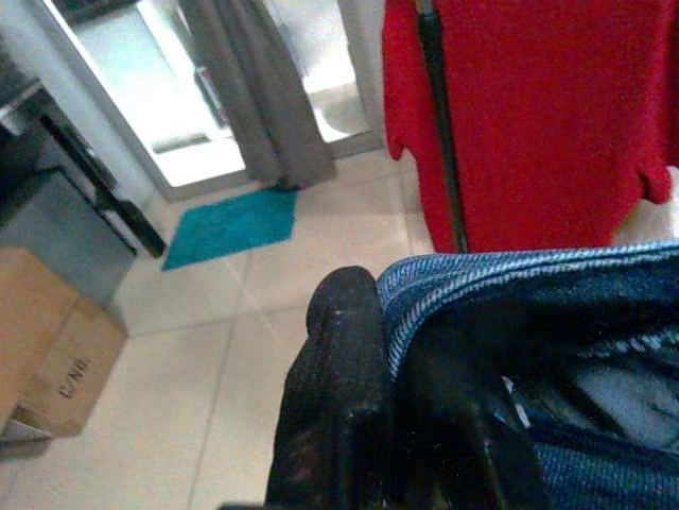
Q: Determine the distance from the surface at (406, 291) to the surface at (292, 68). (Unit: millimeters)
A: 1319 mm or so.
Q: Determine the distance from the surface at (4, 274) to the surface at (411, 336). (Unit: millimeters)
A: 1200 mm or so.
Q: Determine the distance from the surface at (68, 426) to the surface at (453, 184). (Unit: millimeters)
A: 1084 mm or so.
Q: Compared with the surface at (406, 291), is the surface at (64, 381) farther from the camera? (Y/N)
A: Y.
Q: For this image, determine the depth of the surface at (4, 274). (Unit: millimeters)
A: It's roughly 973 mm from the lens.
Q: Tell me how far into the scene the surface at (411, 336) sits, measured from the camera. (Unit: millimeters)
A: Roughly 67 mm from the viewpoint.
